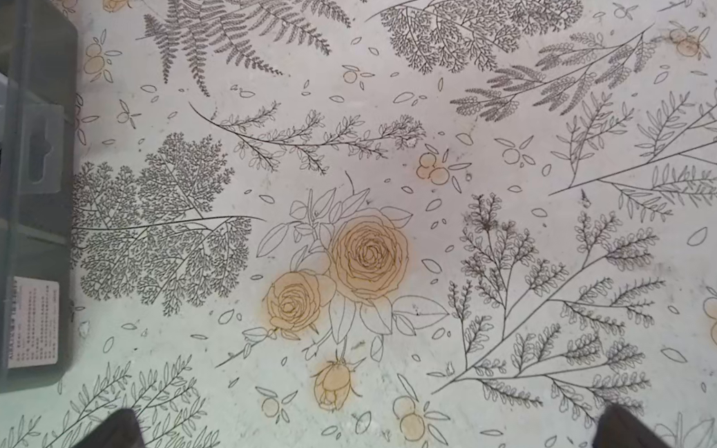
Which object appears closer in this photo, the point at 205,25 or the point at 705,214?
the point at 705,214

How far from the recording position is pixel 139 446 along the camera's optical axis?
10.4 cm

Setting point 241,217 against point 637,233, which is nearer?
point 637,233

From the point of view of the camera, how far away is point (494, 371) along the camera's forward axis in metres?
0.21

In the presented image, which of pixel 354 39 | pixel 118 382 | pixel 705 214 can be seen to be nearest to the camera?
pixel 705 214

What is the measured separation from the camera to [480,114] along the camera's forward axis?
0.23 m

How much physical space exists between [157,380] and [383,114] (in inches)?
6.44

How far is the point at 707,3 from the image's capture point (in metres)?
0.23

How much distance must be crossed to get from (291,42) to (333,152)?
70 mm

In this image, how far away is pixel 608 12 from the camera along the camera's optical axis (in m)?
0.24

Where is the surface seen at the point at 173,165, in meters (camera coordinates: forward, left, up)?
(0.254, 0.100, 0.031)

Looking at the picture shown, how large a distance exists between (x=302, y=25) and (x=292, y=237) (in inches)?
4.60

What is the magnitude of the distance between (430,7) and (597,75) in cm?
9.5

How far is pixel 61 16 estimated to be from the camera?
0.852 ft

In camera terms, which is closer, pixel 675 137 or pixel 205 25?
pixel 675 137

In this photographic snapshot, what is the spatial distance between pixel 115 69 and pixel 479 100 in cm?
21.2

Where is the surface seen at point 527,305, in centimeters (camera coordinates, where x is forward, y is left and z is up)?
(21.4, -7.6, -3.3)

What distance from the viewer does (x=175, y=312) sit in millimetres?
237

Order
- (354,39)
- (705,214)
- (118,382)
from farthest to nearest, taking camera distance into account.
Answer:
1. (354,39)
2. (118,382)
3. (705,214)

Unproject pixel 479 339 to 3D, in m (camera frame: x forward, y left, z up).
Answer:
(0.214, -0.055, -0.047)

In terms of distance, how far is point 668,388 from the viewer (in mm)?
200

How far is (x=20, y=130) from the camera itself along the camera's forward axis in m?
0.21

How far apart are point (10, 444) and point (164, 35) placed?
211 millimetres
